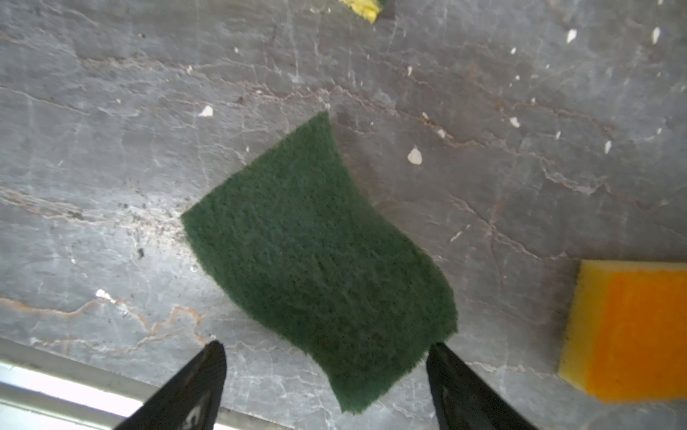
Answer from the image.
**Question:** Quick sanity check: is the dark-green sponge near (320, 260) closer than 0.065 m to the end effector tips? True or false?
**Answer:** True.

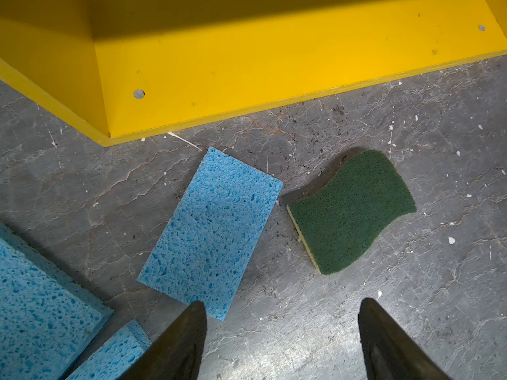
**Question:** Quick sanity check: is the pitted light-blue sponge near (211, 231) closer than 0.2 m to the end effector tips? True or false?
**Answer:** True.

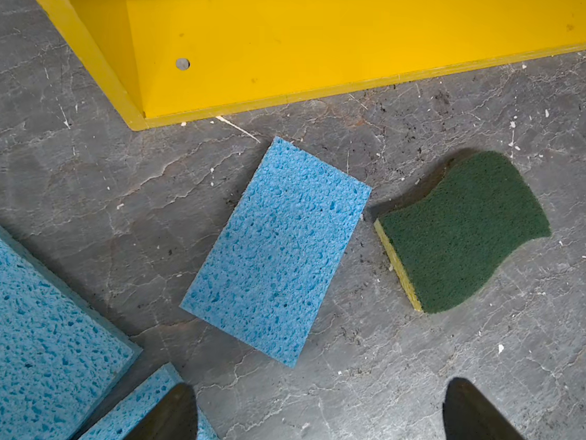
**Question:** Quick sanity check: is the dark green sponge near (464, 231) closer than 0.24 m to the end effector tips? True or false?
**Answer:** True.

